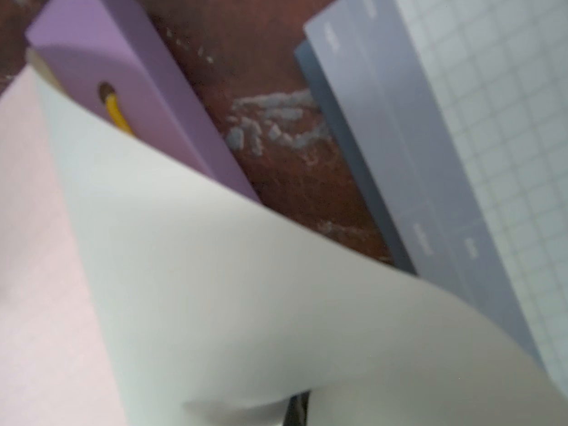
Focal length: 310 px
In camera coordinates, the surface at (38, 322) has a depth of 9 cm.
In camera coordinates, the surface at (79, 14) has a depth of 6 cm.
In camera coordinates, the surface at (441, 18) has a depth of 6 cm.
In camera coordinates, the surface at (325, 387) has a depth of 7 cm.
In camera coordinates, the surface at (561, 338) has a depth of 7 cm.
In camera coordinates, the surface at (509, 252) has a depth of 7 cm.
